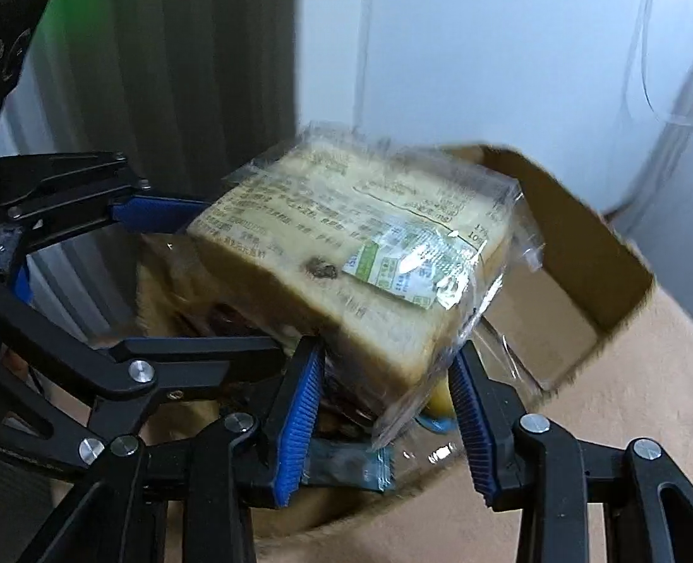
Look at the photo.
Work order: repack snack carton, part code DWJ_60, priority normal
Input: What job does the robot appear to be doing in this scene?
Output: moving packaged food at a box
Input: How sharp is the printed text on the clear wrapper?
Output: The printed text is rather blurry and hard to read.
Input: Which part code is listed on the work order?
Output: DWJ_60
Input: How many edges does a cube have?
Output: twelve
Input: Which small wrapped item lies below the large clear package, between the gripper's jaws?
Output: a teal-blue wrapped packet
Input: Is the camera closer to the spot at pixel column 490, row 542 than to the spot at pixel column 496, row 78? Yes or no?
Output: yes
